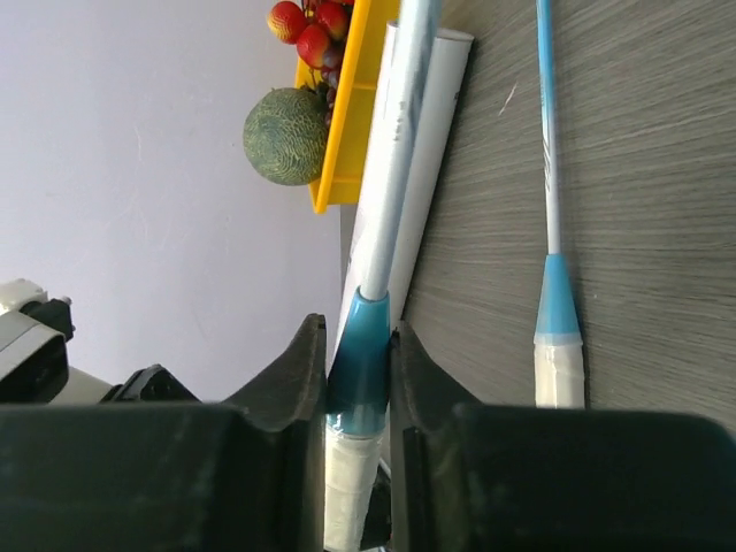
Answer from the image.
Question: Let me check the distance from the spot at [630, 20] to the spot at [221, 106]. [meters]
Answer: 0.628 m

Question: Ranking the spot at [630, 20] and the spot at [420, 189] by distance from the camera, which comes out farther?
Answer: the spot at [420, 189]

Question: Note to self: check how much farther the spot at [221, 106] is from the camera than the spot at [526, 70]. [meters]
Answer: 0.425 m

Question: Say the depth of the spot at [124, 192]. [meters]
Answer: 0.675 m

